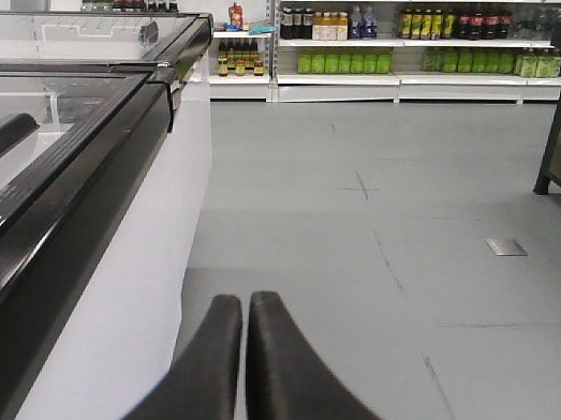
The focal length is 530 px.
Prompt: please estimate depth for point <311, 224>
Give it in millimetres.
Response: 2206 mm

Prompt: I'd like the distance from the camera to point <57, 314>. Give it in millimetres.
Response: 378 mm

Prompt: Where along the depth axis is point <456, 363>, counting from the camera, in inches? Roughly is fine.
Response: 59 in

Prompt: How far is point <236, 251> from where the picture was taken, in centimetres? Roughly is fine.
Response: 199 cm

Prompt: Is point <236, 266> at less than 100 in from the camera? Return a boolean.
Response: True

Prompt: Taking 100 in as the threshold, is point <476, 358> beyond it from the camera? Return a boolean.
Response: False

